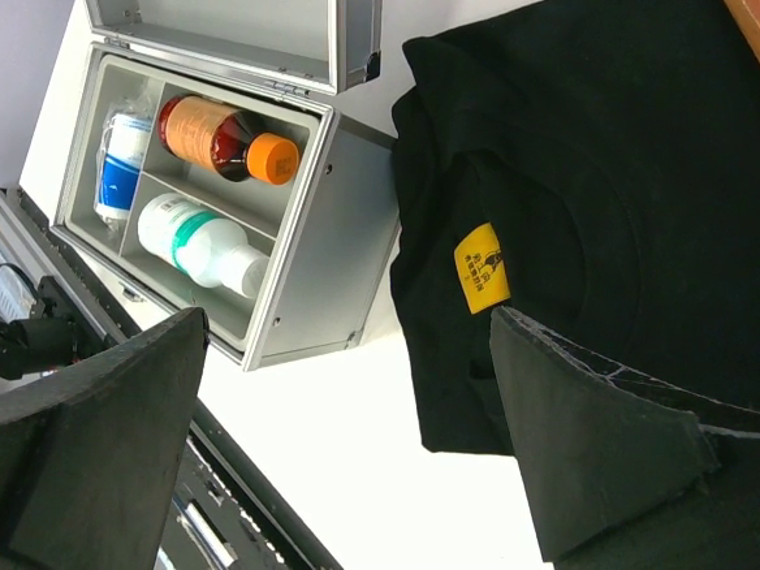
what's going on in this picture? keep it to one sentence an open metal case holding a few bottles sits on a white surface beside a dark piece of fabric, with the gripper's two fingers in the foreground.
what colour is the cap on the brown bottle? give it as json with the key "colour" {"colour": "orange"}
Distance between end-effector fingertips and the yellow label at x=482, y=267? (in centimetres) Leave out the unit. 16.2
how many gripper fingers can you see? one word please two
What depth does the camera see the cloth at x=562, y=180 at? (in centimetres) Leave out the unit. 28.2
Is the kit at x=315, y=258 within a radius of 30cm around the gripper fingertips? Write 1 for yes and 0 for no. 1
